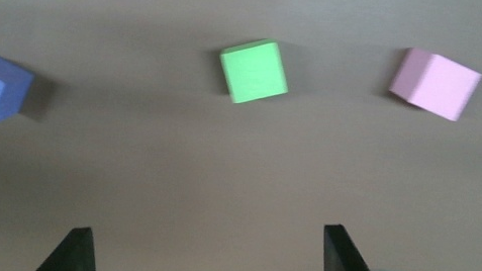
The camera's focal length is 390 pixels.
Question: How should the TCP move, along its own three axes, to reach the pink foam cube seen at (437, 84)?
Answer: 23.7 centimeters to the right, 3.3 centimeters up and 27.3 centimeters forward

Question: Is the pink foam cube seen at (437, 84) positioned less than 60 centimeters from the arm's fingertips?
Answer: yes

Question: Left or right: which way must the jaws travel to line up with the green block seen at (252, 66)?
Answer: right

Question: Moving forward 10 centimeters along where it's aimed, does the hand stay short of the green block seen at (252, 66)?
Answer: yes

